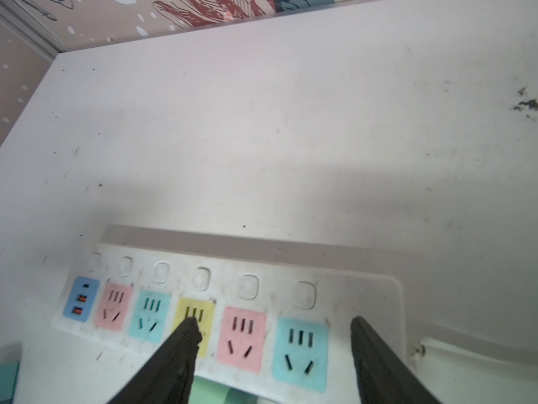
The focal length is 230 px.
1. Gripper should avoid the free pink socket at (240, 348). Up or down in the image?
Up.
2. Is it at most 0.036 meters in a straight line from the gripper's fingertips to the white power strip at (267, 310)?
No.
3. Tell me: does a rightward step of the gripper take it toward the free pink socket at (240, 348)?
No.
